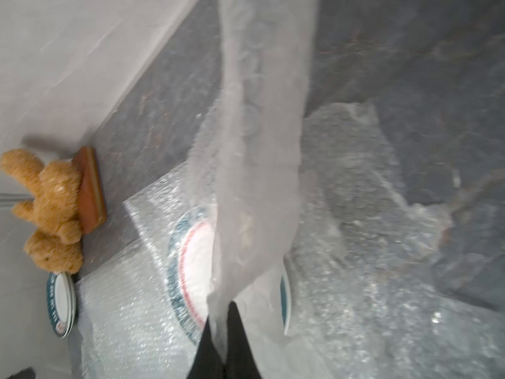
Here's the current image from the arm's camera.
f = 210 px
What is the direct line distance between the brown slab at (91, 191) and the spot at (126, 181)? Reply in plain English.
The straight-line distance between the brown slab at (91, 191) and the spot at (126, 181) is 111 mm.

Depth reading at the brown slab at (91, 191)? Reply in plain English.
From the viewpoint of this photo, the brown slab at (91, 191) is 462 mm away.

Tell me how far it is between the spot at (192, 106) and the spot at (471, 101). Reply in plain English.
Between the spot at (192, 106) and the spot at (471, 101), the distance is 325 mm.

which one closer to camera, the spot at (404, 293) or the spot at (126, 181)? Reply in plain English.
Out of the spot at (404, 293) and the spot at (126, 181), closest to the camera is the spot at (404, 293).

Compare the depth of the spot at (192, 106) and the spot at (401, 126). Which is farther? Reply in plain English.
Ranking the spot at (192, 106) and the spot at (401, 126) by depth, the farther comes out as the spot at (192, 106).

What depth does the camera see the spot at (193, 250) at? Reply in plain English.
The estimated depth of the spot at (193, 250) from the camera is 335 mm.

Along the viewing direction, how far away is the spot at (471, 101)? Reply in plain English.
The estimated depth of the spot at (471, 101) from the camera is 197 mm.

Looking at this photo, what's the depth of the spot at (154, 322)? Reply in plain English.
The spot at (154, 322) sits 378 mm from the camera.

